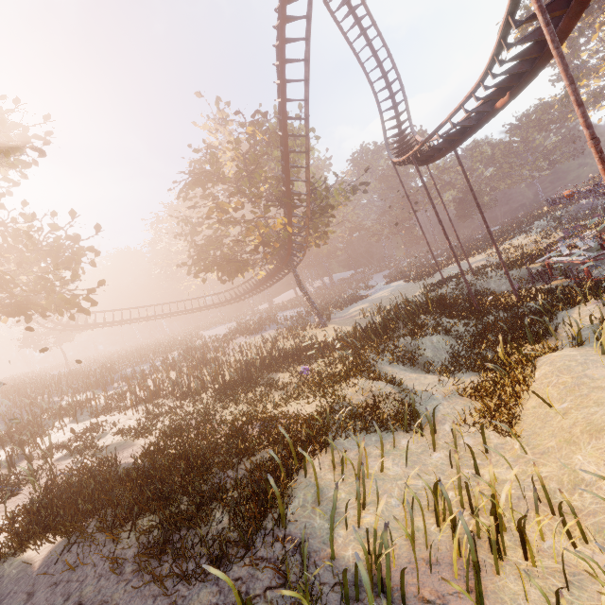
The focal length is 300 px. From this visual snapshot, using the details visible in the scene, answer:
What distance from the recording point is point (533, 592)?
401 centimetres

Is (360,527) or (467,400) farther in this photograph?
(467,400)

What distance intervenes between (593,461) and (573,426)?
1123 mm

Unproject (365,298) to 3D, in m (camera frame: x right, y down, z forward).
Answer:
(8.06, -0.55, 38.78)

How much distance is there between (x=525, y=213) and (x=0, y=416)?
75.4 m

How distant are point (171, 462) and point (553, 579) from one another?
913 centimetres

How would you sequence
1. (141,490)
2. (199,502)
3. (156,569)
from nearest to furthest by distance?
(156,569) < (199,502) < (141,490)

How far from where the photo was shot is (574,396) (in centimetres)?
734

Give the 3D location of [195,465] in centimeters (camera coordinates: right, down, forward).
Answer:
(-302, 459, 851)

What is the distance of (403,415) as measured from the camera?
9.41m

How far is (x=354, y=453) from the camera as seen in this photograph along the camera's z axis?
7992mm

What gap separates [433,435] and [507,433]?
6.13 feet

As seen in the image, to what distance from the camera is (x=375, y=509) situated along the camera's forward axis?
5.92 metres

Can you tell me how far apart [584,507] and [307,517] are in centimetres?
471

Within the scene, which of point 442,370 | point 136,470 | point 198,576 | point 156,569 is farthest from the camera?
point 442,370

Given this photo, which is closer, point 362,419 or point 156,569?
point 156,569

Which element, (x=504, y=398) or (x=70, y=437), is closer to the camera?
(x=504, y=398)

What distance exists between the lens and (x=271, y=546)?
5.12m

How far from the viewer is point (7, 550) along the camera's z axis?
7199mm

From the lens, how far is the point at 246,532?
18.1 ft

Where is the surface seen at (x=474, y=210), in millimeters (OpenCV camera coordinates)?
(30947, -16625, 54562)

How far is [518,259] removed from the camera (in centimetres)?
2230

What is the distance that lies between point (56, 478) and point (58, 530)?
2881mm
